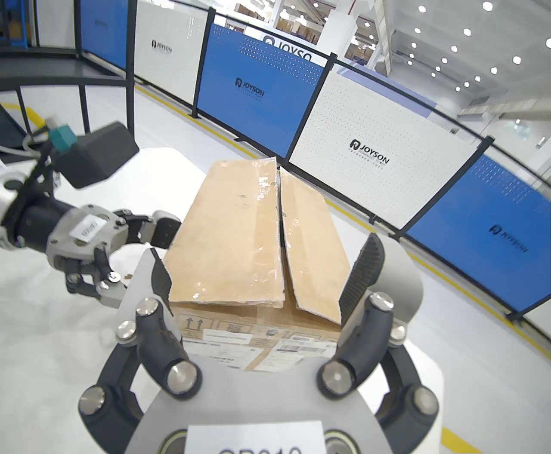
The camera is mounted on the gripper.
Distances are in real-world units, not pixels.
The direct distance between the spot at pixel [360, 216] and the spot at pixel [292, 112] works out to 1.31 metres.
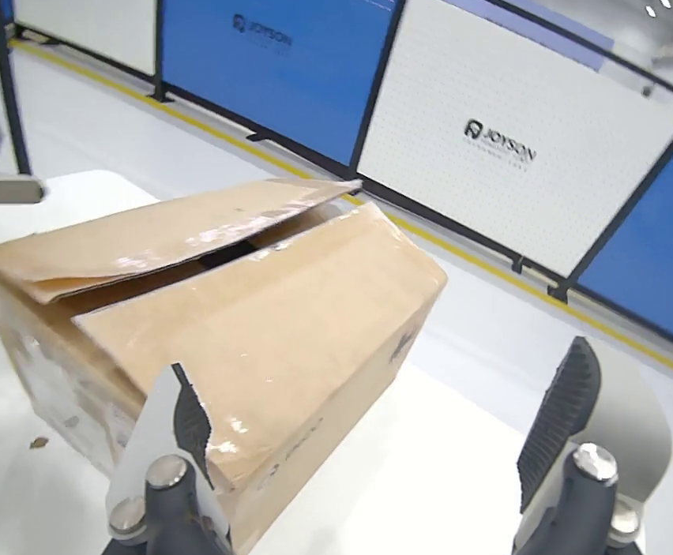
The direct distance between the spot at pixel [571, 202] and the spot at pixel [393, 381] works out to 1.96 metres.
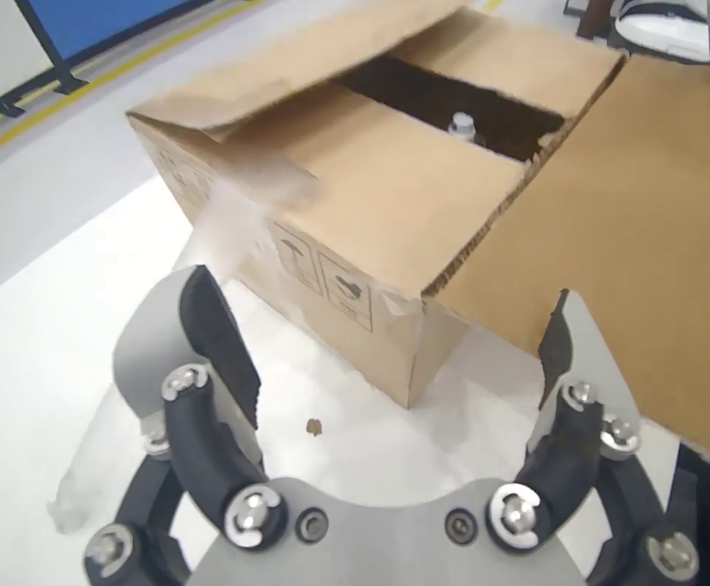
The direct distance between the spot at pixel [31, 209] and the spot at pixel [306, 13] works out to 1.99 metres.
